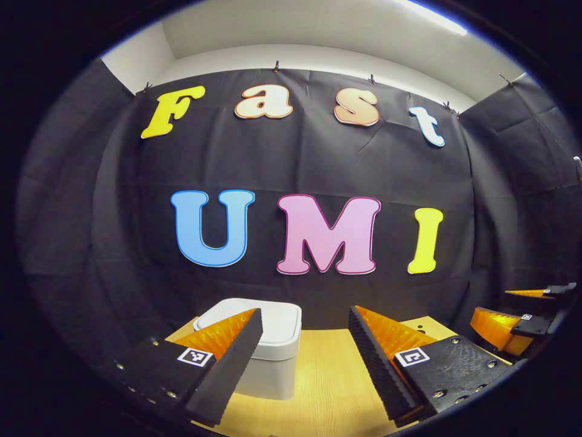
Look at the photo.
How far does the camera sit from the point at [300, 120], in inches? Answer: 25.4 in
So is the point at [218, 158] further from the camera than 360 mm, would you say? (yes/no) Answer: yes
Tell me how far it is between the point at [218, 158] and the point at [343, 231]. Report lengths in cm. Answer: 53.1 cm
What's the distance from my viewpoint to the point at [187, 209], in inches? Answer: 24.7 in
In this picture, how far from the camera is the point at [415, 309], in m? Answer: 0.662 m
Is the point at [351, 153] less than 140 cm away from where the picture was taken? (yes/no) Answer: yes
